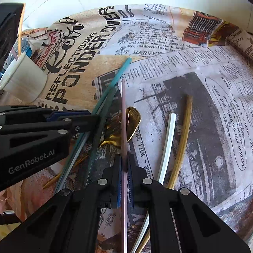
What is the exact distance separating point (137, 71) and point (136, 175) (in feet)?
0.451

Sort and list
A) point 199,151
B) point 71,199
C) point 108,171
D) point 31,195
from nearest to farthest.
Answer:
point 71,199 → point 108,171 → point 199,151 → point 31,195

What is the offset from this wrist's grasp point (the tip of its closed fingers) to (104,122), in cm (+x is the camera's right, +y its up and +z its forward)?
(-2.3, 4.3, 1.2)

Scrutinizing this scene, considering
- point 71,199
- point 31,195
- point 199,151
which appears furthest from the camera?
point 31,195

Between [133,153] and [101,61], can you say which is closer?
[133,153]

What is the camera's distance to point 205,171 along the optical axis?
0.337 feet

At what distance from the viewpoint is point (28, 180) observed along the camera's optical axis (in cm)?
14.7

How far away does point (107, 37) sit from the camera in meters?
0.210

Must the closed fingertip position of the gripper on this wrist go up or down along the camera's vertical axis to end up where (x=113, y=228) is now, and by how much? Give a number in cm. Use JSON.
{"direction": "down", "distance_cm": 8.2}

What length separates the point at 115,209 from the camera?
0.363ft

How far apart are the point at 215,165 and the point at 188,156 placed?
36 mm

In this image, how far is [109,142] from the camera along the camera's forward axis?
0.441ft

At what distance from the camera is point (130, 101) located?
14.5 centimetres

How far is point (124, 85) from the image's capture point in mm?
155

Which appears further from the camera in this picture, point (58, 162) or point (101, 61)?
point (101, 61)

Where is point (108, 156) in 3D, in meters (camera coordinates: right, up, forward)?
(-0.020, -0.034, 0.132)

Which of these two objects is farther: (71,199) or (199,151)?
(199,151)

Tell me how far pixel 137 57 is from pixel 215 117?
0.472 feet

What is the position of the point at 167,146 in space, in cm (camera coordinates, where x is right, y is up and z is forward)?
(4.2, -2.0, 11.6)

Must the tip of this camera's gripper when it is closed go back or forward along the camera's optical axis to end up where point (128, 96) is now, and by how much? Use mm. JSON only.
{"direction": "forward", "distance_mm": 20}

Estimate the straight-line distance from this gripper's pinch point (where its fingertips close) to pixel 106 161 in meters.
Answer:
0.019

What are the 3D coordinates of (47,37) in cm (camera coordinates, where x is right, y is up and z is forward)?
(-29.1, 33.9, 28.5)

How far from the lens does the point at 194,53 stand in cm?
15.0

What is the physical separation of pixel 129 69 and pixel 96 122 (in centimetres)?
9.2

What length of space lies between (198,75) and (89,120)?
15.7cm

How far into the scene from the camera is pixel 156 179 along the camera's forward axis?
0.372 feet
